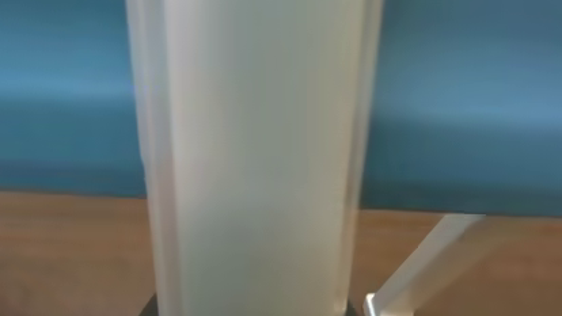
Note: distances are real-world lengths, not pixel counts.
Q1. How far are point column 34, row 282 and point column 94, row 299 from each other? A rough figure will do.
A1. Around 5 cm

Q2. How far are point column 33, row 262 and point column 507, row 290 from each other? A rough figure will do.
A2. Around 34 cm

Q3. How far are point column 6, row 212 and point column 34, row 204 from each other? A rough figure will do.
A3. Around 2 cm

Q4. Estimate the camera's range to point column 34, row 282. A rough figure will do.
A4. Around 29 cm

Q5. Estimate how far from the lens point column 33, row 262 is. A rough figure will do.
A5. Around 31 cm

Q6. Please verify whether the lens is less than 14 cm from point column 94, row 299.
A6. No

